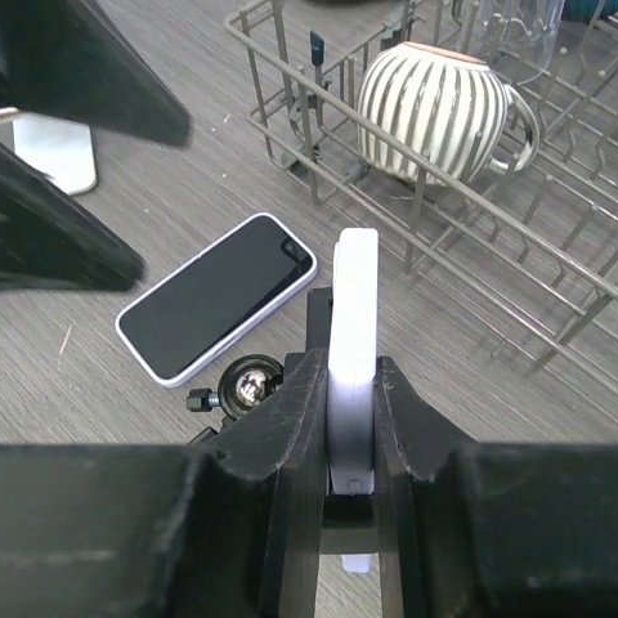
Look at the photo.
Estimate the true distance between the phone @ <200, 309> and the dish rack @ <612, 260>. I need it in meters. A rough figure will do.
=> 0.32
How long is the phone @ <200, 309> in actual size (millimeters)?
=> 150
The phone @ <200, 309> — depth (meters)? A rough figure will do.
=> 0.38
